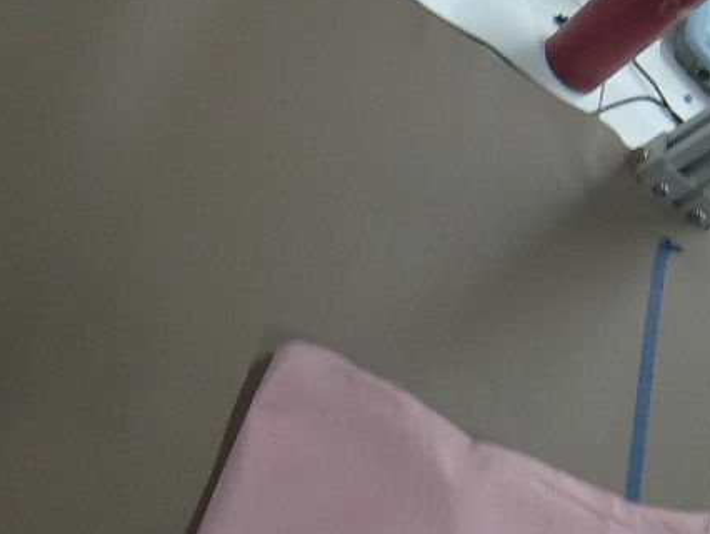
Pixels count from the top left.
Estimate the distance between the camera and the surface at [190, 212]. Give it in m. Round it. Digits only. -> 0.34
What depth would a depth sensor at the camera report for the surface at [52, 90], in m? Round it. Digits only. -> 0.34
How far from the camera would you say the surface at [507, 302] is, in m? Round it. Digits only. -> 0.41
